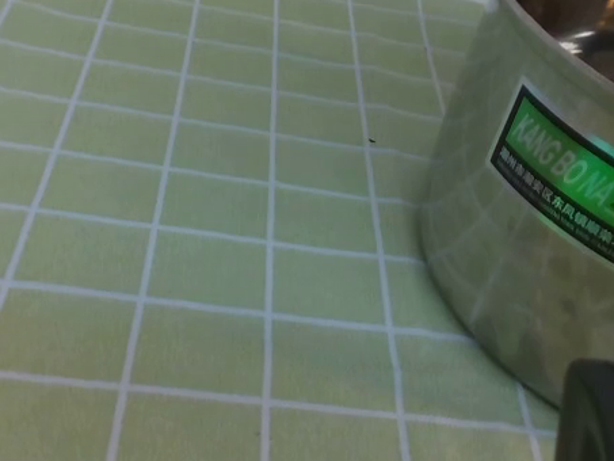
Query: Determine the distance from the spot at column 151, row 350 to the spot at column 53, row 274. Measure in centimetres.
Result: It comes to 5.3 centimetres.
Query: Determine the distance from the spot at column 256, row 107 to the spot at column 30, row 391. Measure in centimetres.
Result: It comes to 20.8 centimetres.
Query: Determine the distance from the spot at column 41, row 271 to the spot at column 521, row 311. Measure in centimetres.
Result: It comes to 18.2 centimetres.
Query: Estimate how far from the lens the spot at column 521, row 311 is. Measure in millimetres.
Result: 306 millimetres from the camera.
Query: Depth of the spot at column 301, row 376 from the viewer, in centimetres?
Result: Close to 29.9 centimetres.
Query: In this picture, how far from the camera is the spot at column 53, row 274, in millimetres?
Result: I'd say 315 millimetres.
